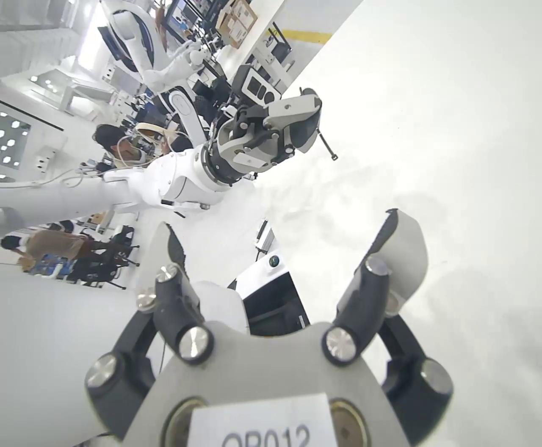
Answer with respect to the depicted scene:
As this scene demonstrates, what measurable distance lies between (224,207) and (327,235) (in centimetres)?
172.1

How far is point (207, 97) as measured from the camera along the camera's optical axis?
2390mm

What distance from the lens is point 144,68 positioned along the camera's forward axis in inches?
45.51

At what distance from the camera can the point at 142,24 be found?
3.697 feet

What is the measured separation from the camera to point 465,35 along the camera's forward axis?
26.9 cm

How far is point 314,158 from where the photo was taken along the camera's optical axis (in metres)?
0.38

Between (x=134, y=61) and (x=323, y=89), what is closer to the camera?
(x=323, y=89)

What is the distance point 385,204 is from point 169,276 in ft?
0.89

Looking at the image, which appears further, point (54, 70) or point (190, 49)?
point (54, 70)

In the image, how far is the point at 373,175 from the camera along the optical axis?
29.0 centimetres

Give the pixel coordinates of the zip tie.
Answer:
(328, 149)

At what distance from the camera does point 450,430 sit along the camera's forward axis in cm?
16.0

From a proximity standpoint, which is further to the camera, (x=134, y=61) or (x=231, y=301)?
(x=134, y=61)

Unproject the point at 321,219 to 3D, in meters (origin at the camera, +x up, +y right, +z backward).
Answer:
(-0.012, 0.079, -0.322)

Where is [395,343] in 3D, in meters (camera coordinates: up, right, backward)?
(-0.053, 0.049, -0.077)

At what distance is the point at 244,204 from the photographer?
1.69 metres

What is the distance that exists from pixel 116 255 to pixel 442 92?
3.90m

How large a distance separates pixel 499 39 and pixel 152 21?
1.71 m
